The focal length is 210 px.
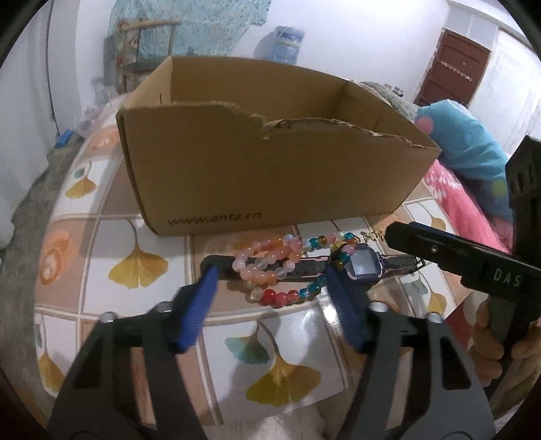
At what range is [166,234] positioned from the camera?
15.8 cm

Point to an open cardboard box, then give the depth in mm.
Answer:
(271, 176), 139 mm

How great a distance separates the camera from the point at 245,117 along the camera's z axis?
3.86 inches

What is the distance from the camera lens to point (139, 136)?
88 millimetres

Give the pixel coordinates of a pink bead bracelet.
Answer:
(267,261)

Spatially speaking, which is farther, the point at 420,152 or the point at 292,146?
the point at 420,152

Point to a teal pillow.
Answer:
(467, 142)

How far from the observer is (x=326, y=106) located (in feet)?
1.095

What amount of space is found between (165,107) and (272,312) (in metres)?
0.148

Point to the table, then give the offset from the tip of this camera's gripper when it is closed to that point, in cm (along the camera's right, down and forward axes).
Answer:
(118, 244), offset (-13.3, -1.0, 1.2)

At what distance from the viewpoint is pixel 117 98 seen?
0.346 metres

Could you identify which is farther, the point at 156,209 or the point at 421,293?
the point at 421,293

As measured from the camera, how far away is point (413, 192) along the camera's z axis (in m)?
0.296

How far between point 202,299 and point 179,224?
8.3cm

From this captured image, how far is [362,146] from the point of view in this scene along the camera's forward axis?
13.8 cm

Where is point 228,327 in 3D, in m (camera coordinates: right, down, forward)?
(-0.031, 0.078, 0.127)

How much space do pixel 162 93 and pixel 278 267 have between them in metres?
0.206

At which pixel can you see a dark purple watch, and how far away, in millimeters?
(363, 266), 170 millimeters

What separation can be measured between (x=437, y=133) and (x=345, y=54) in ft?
6.155

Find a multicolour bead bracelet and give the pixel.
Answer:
[298, 293]

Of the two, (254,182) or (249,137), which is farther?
(254,182)

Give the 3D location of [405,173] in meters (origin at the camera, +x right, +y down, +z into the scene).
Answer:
(0.144, -0.045, 0.187)

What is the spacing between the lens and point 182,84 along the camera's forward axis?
0.236 meters
